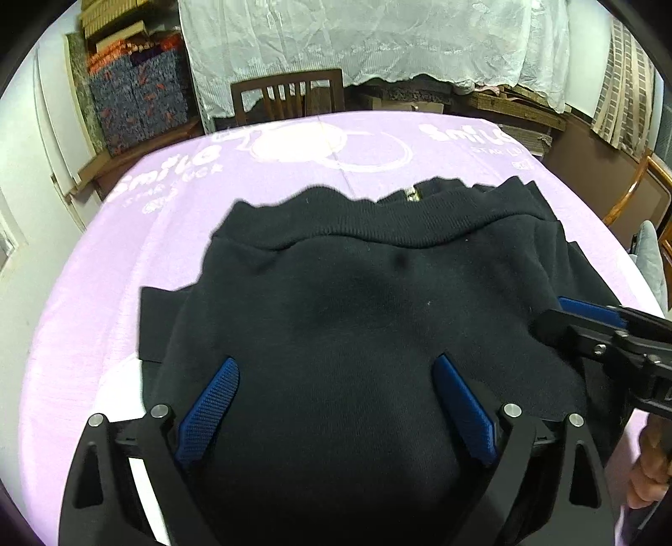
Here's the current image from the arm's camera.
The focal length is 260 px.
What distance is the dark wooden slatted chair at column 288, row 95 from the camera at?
628 mm
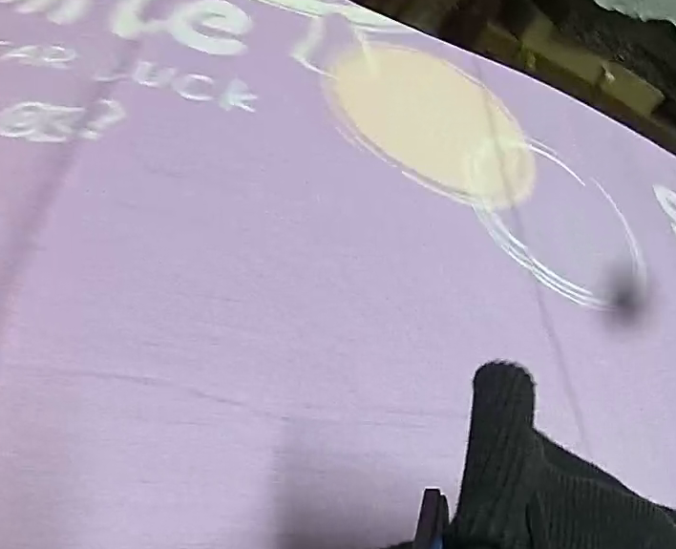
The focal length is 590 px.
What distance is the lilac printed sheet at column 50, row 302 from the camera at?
190 mm
